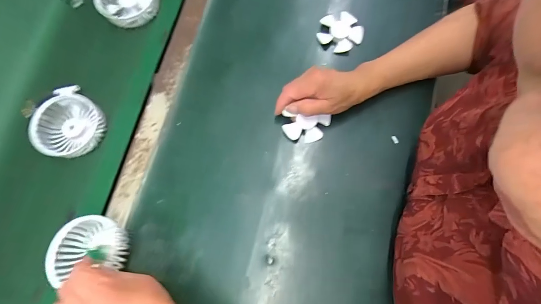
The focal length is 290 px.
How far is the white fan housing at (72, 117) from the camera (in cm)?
42.8
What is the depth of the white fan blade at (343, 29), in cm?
48.4
